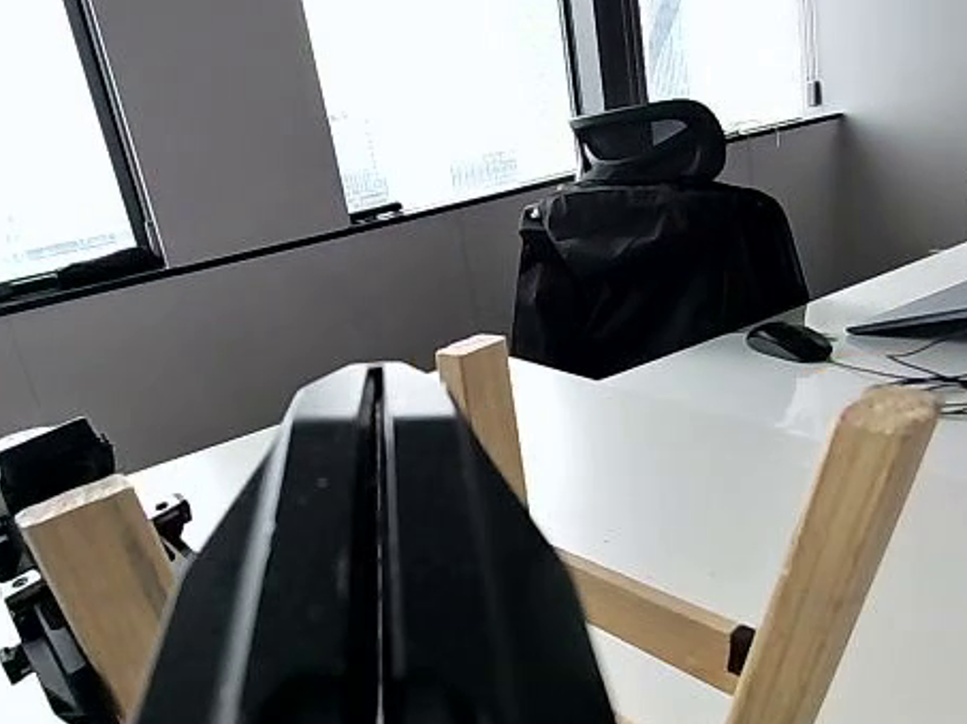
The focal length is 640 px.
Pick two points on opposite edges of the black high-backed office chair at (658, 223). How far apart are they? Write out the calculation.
Actual size: about 44.3 cm
Opposite edges: (518, 274), (755, 189)
Apparent size = sqrt((755 - 518)^2 + (274 - 189)^2) = 252 px
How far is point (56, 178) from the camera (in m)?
1.46
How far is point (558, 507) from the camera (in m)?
0.60
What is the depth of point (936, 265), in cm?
103.7
